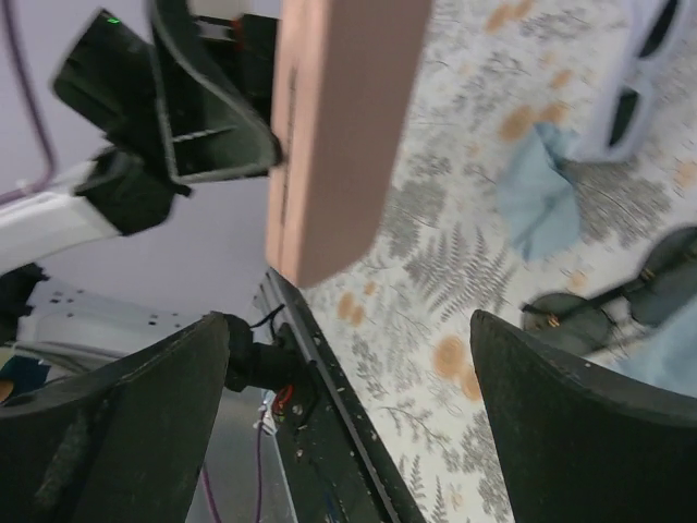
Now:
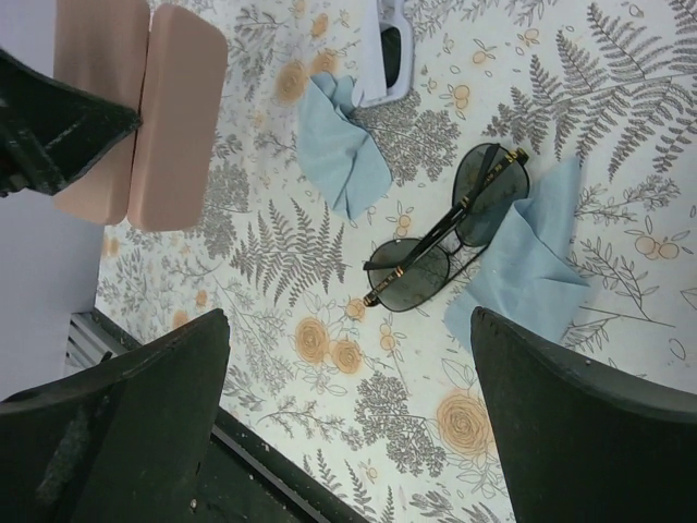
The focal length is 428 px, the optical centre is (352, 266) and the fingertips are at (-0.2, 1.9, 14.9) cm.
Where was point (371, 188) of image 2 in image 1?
[556, 237]
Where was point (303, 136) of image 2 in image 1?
[507, 174]
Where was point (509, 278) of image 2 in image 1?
[670, 368]
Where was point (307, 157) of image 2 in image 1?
[505, 194]
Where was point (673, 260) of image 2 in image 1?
out of view
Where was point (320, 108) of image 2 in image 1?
[533, 153]
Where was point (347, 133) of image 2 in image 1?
[551, 182]
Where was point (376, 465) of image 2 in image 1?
[464, 494]
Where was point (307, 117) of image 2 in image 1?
[518, 158]
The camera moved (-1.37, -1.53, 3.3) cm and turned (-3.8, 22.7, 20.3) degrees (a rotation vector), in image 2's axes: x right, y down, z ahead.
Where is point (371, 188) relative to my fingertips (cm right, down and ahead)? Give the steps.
In image 1: (556, 237)
Lens distortion: small, but there's too little parallax to triangulate reliably
Estimated depth ≈ 33.5 cm
Right of the camera = (x - centre x) · depth / focal length = (371 - 352) · 33.5 / 428 = 1.5 cm
Down from the camera = (y - centre y) · depth / focal length = (188 - 266) · 33.5 / 428 = -6.1 cm
Offset = (right, down, depth) - fingertips = (1.5, -6.1, 33.5) - (-0.2, 1.9, 14.9) = (1.7, -8.0, 18.6) cm
Between the fingers? no
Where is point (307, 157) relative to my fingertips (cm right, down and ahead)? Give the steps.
In image 1: (505, 194)
Lens distortion: small
With the camera's turn undone = (505, 194) rotated by (3.8, -22.7, -20.3) degrees = (296, 151)
Shift in x = 296 - 307 = -11 px
Pixels from centre = 296 - 352 = -56 px
Depth = (focal length · move right - pixels from centre · move ahead) / shift = (428 · (-1.37) - (-56) · 3.3) / (-11) = (-586.36 - (-184.8)) / (-11) = -401.56 / (-11) = 36.5 cm
Right of the camera = (x - centre x) · depth / focal length = (307 - 352) · 36.5 / 428 = -3.8 cm
Down from the camera = (y - centre y) · depth / focal length = (157 - 266) · 36.5 / 428 = -9.3 cm
Offset = (right, down, depth) - fingertips = (-3.8, -9.3, 36.5) - (-0.2, 1.9, 14.9) = (-3.6, -11.2, 21.6) cm
Between the fingers? no
